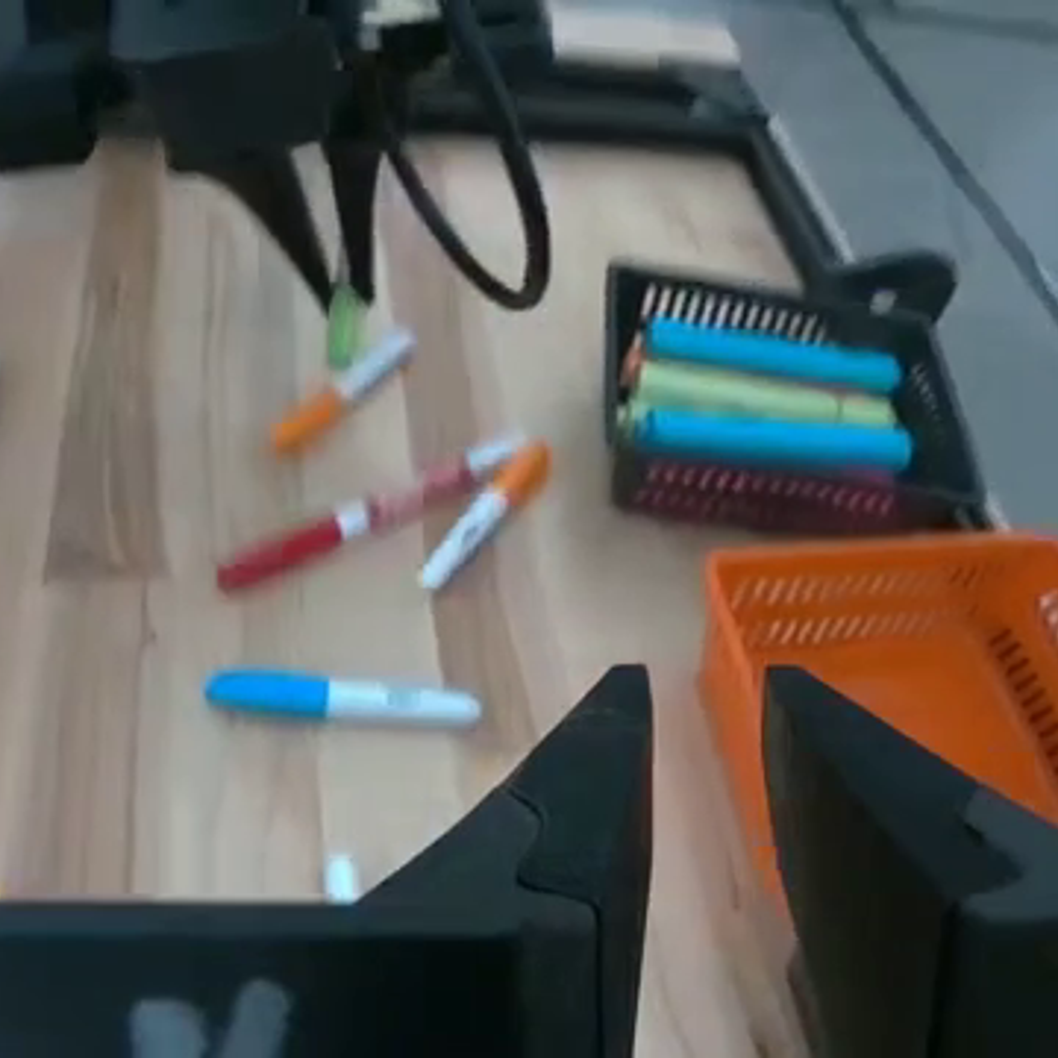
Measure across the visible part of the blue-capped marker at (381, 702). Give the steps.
Real span: about 8.8 cm
Edges: (207, 687), (479, 711)
Span in the image = sqrt((479 - 207)^2 + (711 - 687)^2) = 273 px
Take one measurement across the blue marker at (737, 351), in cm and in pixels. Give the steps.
Real span: about 12.0 cm
Edges: (648, 338), (901, 375)
Span in the image = sqrt((901 - 648)^2 + (375 - 338)^2) = 256 px
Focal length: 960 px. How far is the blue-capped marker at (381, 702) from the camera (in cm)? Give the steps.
Depth = focal length * real span / span in the image = 960 * 8.8 / 273 = 30.9 cm
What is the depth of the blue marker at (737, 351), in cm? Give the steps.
Depth = focal length * real span / span in the image = 960 * 12.0 / 256 = 45.0 cm
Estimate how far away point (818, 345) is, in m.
0.443
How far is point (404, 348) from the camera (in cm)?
42.1
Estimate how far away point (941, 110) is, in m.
2.665
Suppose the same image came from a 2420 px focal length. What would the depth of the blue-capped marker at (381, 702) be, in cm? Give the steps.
Depth = focal length * real span / span in the image = 2420 * 8.8 / 273 = 78.0 cm
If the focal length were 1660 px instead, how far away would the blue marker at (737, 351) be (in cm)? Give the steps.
Depth = focal length * real span / span in the image = 1660 * 12.0 / 256 = 77.8 cm
